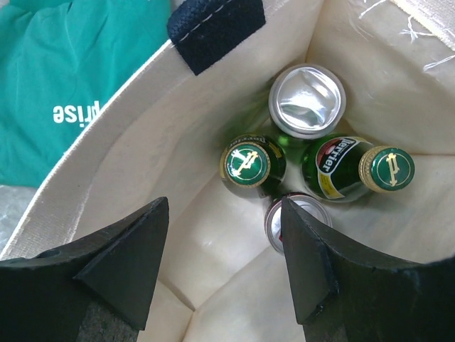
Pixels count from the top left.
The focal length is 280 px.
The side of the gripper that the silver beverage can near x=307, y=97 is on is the right.
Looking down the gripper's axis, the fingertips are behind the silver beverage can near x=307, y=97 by 0.09 m.
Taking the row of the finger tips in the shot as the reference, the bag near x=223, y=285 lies below it.
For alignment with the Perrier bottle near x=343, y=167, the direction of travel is right.
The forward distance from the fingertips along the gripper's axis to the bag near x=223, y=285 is 0.03 m.
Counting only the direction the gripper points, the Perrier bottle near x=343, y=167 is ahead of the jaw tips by 0.05 m.
